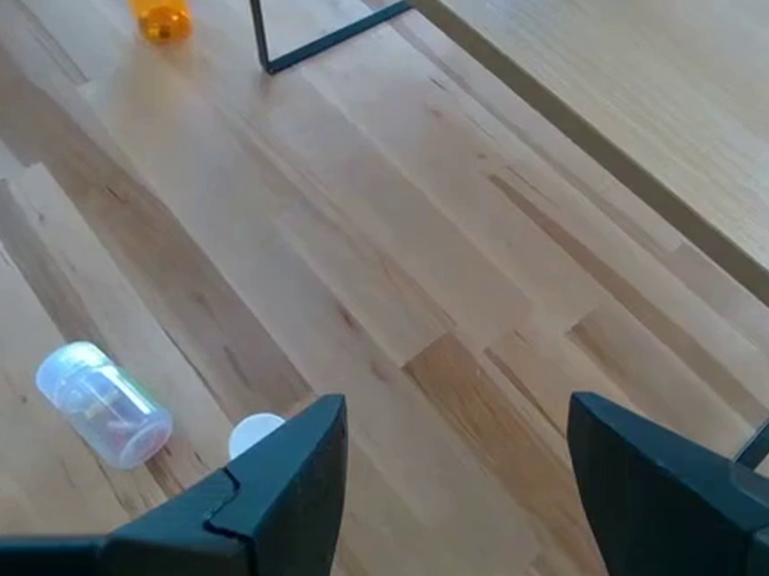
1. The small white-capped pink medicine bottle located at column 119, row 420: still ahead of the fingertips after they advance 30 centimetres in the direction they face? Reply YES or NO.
NO
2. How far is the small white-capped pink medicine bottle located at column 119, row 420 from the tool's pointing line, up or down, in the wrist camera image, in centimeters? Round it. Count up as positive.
-8
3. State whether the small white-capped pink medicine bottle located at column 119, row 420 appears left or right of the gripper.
left
